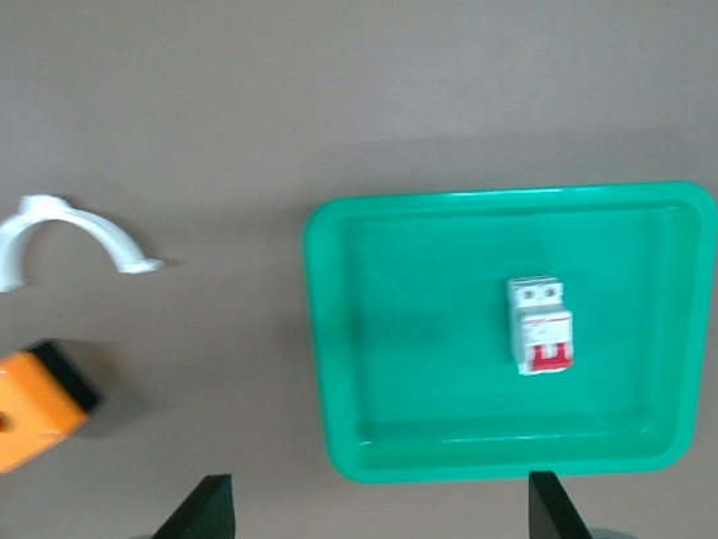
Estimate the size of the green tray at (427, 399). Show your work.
Actual span: about 33.7 cm
Edges: (314, 343), (705, 324)
Span in the image = sqrt((705 - 314)^2 + (343 - 324)^2) = 391 px
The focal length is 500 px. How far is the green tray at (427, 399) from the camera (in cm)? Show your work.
Distance from the camera = focal length * actual span / span in the image = 500 * 33.7 / 391 = 43.1 cm
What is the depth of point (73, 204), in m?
0.421
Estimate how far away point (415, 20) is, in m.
0.379
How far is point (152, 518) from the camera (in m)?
0.517
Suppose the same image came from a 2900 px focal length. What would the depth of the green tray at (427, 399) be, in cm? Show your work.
Distance from the camera = focal length * actual span / span in the image = 2900 * 33.7 / 391 = 249.9 cm
